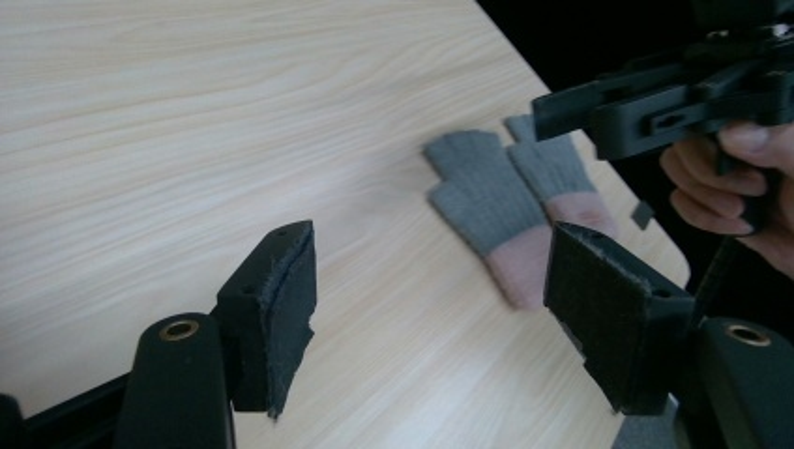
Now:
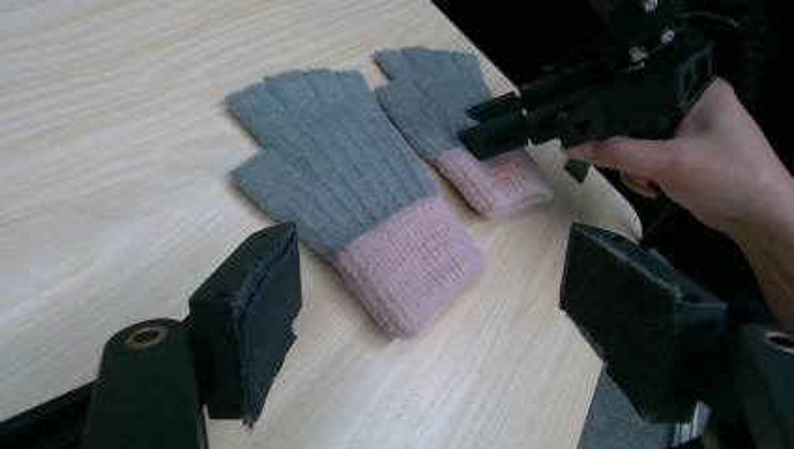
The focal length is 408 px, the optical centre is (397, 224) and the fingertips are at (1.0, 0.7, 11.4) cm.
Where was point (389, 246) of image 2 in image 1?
[519, 252]
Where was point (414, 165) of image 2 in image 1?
[531, 202]
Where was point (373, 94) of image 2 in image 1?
[505, 150]
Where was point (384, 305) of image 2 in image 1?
[517, 288]
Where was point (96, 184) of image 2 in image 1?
[361, 190]
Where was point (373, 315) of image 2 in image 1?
[508, 293]
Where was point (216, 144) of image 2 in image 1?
[417, 173]
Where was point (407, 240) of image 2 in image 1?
[530, 250]
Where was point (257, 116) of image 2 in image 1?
[441, 158]
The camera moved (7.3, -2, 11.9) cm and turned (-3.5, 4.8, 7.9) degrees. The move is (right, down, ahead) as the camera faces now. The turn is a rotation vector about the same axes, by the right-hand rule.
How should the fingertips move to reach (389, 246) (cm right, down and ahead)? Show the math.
In image 1: (519, 252)
Lens distortion: small
Without the rotation = (519, 252) rotated by (3.5, -4.8, -7.9) degrees = (483, 212)
Disparity in x = 483 - 389 = 94 px
Pixels from centre = 483 - 397 = 86 px
Depth = (focal length · move right - pixels from centre · move ahead) / disparity = (408 · 7.3 - 86 · 11.9) / 94 = (2978.4 - 1023.4) / 94 = 1955 / 94 = 20.8 cm
Right of the camera = (x - centre x) · depth / focal length = (389 - 397) · 20.8 / 408 = -0.4 cm
Down from the camera = (y - centre y) · depth / focal length = (246 - 224) · 20.8 / 408 = 1.1 cm
From the fingertips = (right, down, depth) - fingertips = (-0.4, 1.1, 20.8) - (1.0, 0.7, 11.4) = (-1.4, 0.4, 9.4) cm
If I closed now, would that point be between the fingertips? no
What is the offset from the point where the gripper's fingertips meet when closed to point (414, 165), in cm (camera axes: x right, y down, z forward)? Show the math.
In image 1: (531, 202)
Lens distortion: small
Without the rotation = (531, 202) rotated by (3.5, -4.8, -7.9) degrees = (489, 162)
Disparity in x = 489 - 414 = 75 px
Pixels from centre = 489 - 397 = 92 px
Depth = (focal length · move right - pixels from centre · move ahead) / disparity = (408 · 7.3 - 92 · 11.9) / 75 = (2978.4 - 1094.8) / 75 = 1883.6 / 75 = 25.1 cm
Right of the camera = (x - centre x) · depth / focal length = (414 - 397) · 25.1 / 408 = 1.0 cm
Down from the camera = (y - centre y) · depth / focal length = (165 - 224) · 25.1 / 408 = -3.6 cm
From the fingertips = (right, down, depth) - fingertips = (1.0, -3.6, 25.1) - (1.0, 0.7, 11.4) = (0.0, -4.3, 13.7) cm
If I closed now, would that point be between the fingertips? no
